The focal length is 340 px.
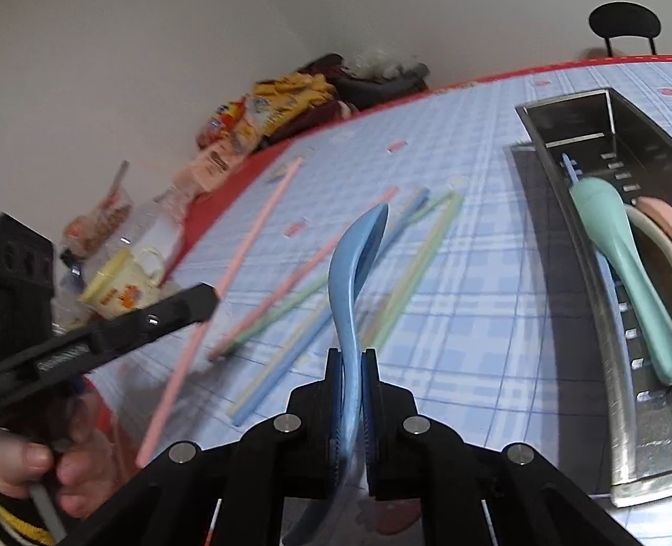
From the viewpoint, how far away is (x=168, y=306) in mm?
165

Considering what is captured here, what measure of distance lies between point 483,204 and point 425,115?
0.262 metres

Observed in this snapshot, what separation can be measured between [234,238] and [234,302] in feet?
0.484

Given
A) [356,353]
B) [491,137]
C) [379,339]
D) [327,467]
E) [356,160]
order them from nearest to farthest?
[327,467] < [356,353] < [379,339] < [491,137] < [356,160]

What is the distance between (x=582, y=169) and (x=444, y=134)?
0.184 meters

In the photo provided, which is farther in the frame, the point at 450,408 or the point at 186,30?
the point at 186,30

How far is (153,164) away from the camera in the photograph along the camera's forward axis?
0.760 metres

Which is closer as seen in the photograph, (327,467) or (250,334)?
(327,467)

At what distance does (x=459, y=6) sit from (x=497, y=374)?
123.8 centimetres

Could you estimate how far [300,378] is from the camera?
200mm

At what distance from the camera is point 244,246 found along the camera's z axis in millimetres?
398

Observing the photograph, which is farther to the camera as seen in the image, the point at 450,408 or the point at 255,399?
the point at 255,399

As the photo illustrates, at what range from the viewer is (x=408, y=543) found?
101 millimetres

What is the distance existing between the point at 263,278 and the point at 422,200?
0.526 ft

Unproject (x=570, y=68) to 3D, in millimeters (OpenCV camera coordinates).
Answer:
(334, -296, 335)

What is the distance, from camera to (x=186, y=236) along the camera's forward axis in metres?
0.596

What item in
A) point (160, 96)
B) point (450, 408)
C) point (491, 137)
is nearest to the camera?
point (450, 408)

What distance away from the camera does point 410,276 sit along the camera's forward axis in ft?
0.707

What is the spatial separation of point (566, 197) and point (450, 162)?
17.5 cm

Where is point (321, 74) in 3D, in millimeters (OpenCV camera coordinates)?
(-54, -649, 980)

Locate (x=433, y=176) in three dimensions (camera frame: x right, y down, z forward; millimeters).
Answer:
(88, -88, 293)

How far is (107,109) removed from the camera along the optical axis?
642 millimetres

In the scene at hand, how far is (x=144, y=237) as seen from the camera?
1.470 ft
